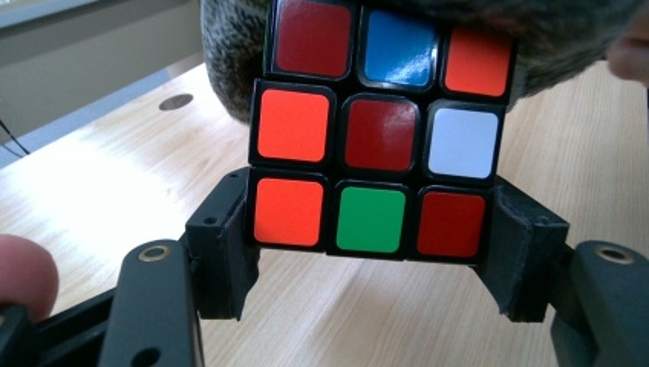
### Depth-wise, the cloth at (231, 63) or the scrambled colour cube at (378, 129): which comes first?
The scrambled colour cube.

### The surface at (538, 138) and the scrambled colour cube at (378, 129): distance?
About 279 mm.

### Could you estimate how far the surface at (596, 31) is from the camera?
About 92 mm.

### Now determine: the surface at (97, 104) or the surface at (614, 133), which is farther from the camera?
The surface at (97, 104).

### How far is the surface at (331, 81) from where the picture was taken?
About 79 mm.

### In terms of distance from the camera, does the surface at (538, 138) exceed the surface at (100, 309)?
Yes.

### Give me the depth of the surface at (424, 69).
About 78 mm.

